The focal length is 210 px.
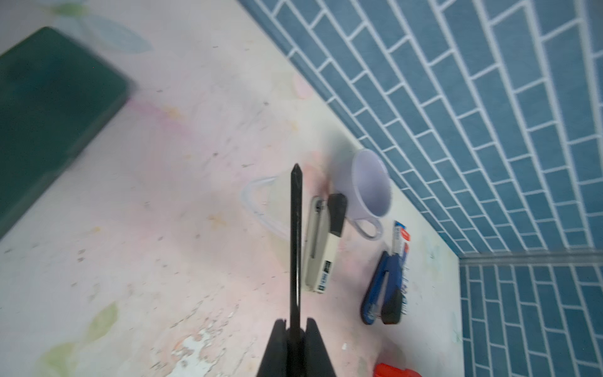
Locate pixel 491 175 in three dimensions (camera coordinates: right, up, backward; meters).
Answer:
(0.468, 0.058, -0.504)

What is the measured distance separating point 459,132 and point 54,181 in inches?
25.00

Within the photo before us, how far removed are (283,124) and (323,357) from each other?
1.136ft

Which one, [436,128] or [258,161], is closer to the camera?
[258,161]

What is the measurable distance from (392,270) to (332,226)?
20.7 cm

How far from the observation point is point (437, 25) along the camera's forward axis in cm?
33.2

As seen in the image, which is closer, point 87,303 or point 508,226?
point 87,303

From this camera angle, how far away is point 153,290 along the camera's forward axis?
0.21m

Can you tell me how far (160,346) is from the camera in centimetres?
20.9

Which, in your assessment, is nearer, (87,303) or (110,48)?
(87,303)

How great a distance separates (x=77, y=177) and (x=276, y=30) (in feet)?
1.27

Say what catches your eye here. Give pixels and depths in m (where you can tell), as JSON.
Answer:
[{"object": "red bin", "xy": [391, 371]}, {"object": "thin black shaft", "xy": [296, 244], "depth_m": 0.089}, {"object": "blue stapler", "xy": [389, 292], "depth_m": 0.395}]

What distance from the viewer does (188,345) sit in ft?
0.73

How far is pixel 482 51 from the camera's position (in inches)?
13.36

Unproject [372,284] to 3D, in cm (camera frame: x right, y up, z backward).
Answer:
(15.5, -15.7, -42.5)

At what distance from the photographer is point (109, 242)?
199mm

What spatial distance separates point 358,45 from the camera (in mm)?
384

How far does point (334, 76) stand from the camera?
440 mm
